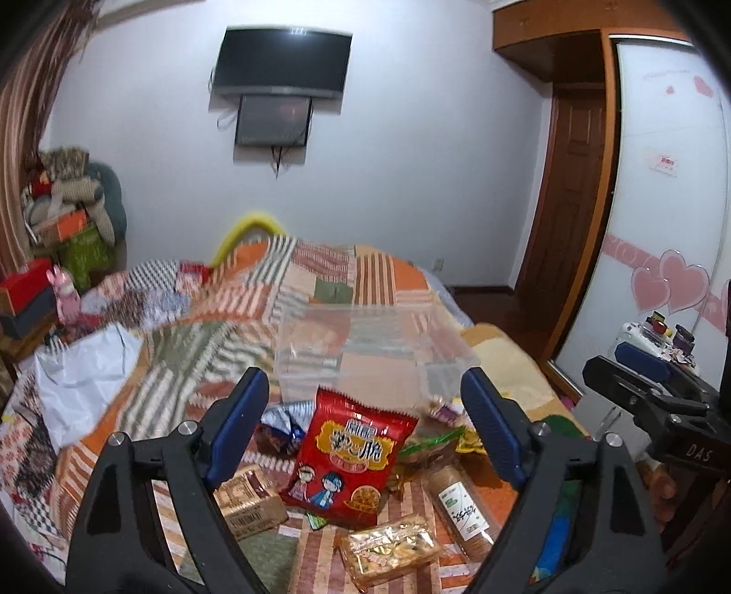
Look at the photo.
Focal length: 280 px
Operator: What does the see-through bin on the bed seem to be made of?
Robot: Clear plastic
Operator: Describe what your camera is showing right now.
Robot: A gripper is held over a bed with a patchwork cover, where several packaged snacks lie in front of a clear bin, with a wall-mounted screen and a wardrobe with heart designs in the background.
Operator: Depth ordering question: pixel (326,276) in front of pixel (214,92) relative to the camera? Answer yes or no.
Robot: yes
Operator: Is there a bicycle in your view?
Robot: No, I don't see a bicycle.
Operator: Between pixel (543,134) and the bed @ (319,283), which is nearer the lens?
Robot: bed @ (319,283)
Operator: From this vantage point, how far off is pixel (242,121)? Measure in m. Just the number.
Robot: 1.148
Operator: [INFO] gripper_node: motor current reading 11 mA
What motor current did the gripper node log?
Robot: 11 mA
